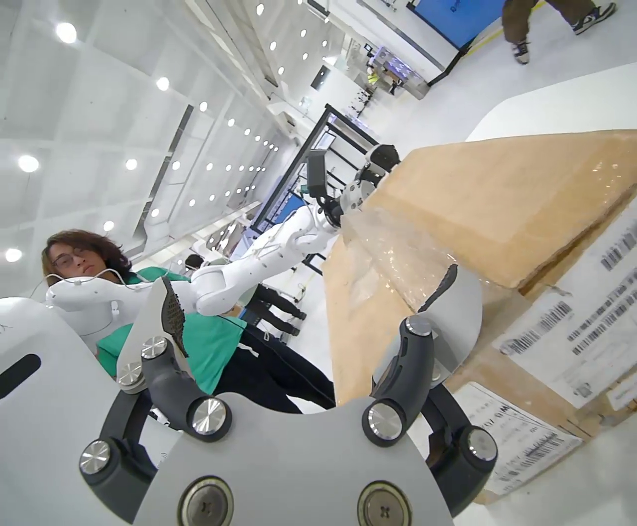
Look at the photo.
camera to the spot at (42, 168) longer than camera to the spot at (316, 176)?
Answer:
Yes
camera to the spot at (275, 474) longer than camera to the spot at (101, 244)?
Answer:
No
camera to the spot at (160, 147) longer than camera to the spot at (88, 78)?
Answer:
Yes
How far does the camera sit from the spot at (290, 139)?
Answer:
5.49 meters
